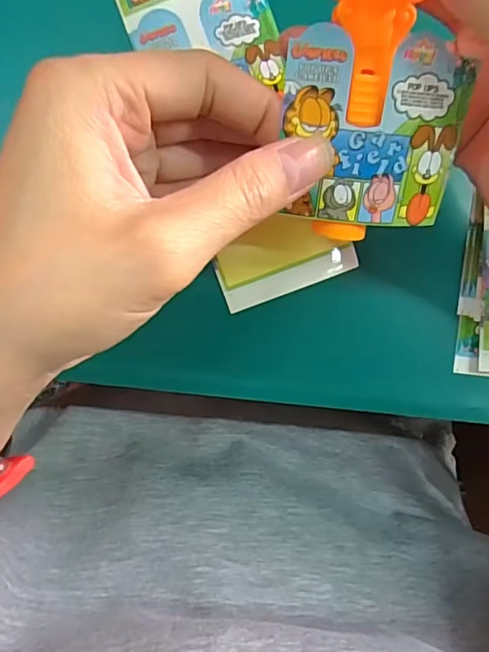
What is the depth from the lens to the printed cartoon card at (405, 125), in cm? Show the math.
Edges: (429, 18), (428, 226)
Actual size across the view ≈ 6.7 cm
Apparent size = √((429 − 428)² + (226 − 18)²) = 208 px
Focal length ≈ 510 px
Depth = focal length × actual size ÷ apparent size = 510 × 6.7 ÷ 208 = 16.4 cm
